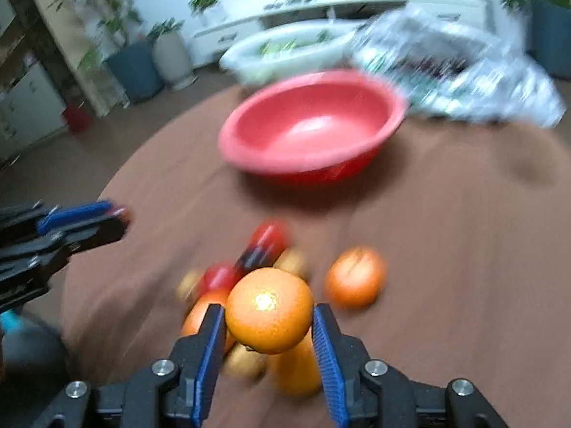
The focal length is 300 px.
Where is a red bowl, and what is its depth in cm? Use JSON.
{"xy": [313, 128], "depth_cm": 35.2}
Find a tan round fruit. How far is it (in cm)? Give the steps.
Position in the image: (292, 260)
Edges: (280, 255), (308, 268)
Size in pixels = sqrt((308 - 280)^2 + (268 - 255)^2) = 31 px
Real size ≈ 2.4 cm
Depth = focal length * real size / size in pixels = 300 * 2.4 / 31 = 23.2 cm
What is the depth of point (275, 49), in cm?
50.0
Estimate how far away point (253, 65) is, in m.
0.387
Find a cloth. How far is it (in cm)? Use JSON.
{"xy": [483, 221], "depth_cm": 20.9}
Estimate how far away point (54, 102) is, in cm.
252.4
